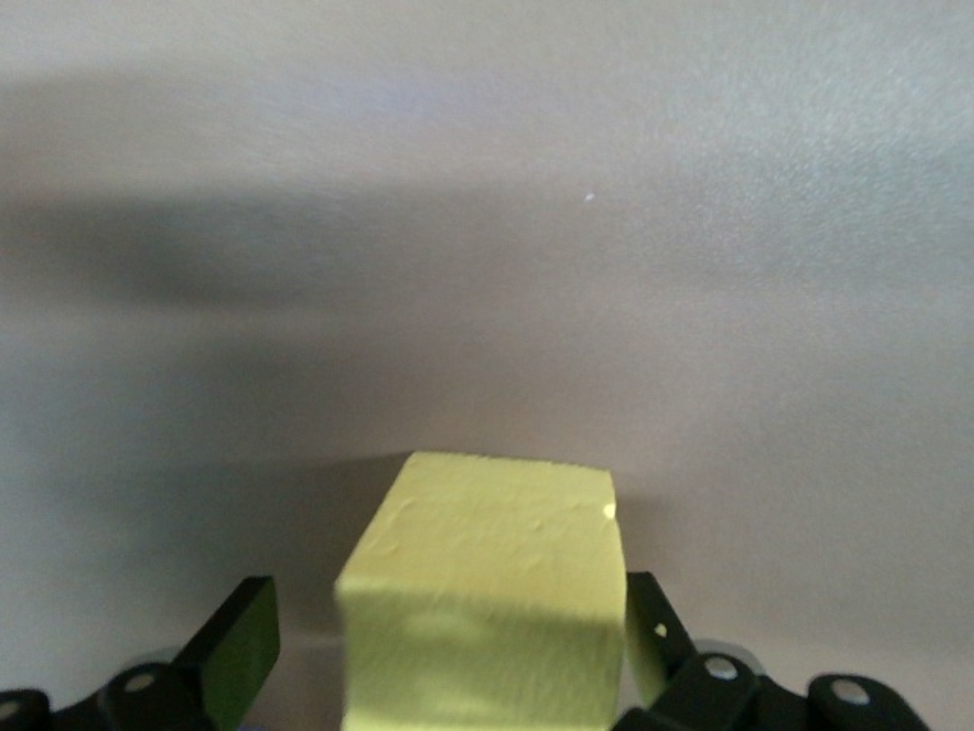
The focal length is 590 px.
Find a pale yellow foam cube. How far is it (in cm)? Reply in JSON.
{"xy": [481, 585], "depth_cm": 12.0}
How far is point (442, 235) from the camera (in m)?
0.160
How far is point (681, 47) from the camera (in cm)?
14.0
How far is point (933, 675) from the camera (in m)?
0.180
